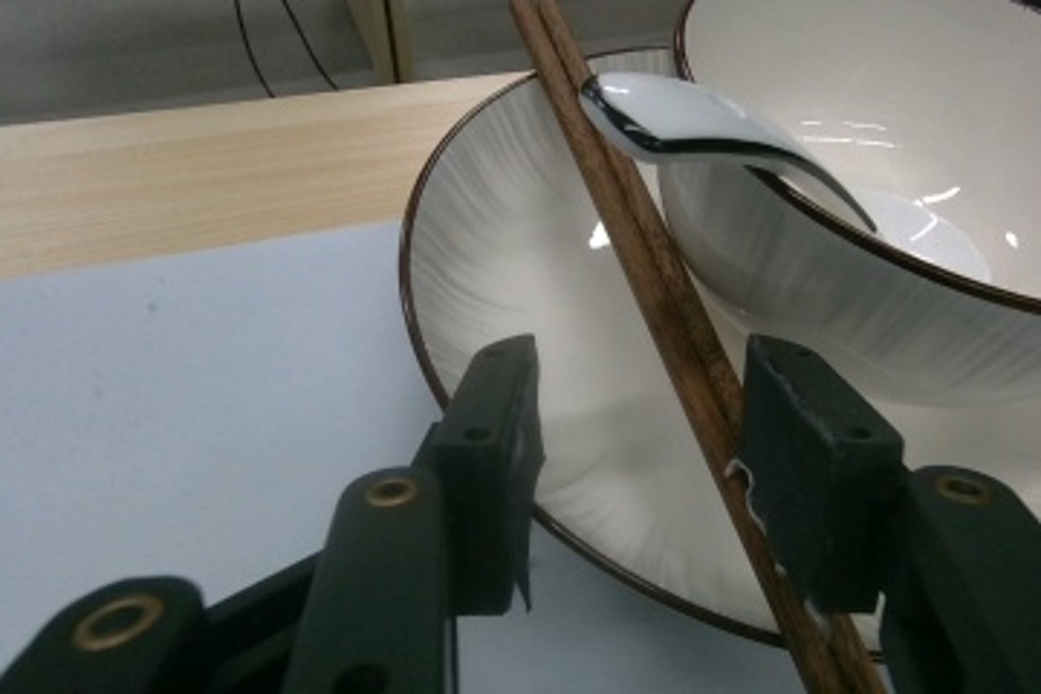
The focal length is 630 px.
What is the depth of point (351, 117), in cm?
24.6
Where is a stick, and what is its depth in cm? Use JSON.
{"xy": [834, 663], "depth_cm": 8.0}
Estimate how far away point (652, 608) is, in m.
0.130
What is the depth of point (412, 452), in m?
0.145
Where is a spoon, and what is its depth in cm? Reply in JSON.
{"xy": [669, 122], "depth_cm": 8.0}
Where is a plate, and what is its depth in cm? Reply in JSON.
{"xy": [510, 267], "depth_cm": 16.5}
